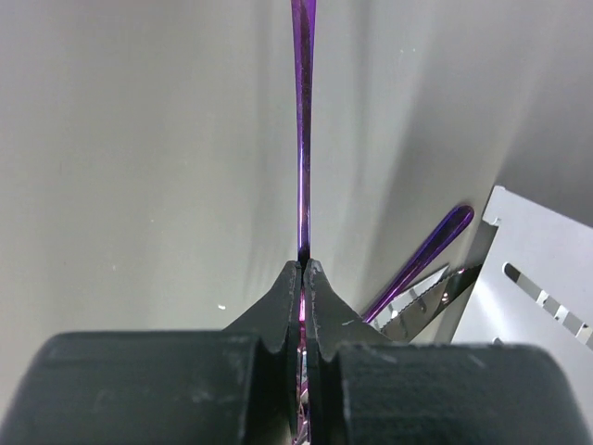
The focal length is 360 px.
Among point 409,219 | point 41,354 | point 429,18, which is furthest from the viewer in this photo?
point 409,219

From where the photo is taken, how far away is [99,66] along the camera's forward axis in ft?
0.598

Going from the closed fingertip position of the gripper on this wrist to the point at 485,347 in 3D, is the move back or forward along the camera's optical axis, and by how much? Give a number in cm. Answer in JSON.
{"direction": "back", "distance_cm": 11.6}

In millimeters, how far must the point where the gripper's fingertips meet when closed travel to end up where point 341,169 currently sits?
68

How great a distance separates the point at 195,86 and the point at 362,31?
8.7cm

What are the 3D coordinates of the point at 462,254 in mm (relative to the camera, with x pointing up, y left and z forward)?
(-18, -92, 205)

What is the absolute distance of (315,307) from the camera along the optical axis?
94mm

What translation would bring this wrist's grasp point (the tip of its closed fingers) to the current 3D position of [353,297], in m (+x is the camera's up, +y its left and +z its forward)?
(-0.025, -0.030, 0.067)

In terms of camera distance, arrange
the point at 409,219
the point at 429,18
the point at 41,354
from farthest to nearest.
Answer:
the point at 409,219 > the point at 429,18 > the point at 41,354

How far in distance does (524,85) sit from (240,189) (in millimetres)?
154

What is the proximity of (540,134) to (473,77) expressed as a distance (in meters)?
0.047

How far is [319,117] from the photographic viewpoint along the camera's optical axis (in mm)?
185

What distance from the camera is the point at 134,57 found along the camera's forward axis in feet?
0.592

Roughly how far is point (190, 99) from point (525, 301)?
18.2cm

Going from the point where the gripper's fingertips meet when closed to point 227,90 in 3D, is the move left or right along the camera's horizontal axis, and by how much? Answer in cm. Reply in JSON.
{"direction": "left", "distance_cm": 3.8}

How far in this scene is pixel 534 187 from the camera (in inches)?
7.55

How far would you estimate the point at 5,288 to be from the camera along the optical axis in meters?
0.225

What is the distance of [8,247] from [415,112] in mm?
247

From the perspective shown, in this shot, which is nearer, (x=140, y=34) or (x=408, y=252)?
(x=140, y=34)

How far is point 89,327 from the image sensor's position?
9.08 inches

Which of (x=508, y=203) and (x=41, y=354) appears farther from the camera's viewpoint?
(x=508, y=203)

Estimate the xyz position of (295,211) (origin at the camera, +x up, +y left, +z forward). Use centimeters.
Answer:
(0.6, 0.3, 20.2)

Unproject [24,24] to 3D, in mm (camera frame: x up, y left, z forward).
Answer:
(98, 137, 178)

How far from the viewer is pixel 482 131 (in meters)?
0.184

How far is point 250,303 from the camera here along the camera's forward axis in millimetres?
220

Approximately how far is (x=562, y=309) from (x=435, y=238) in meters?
0.079

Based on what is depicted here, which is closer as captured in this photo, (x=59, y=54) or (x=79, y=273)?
(x=59, y=54)
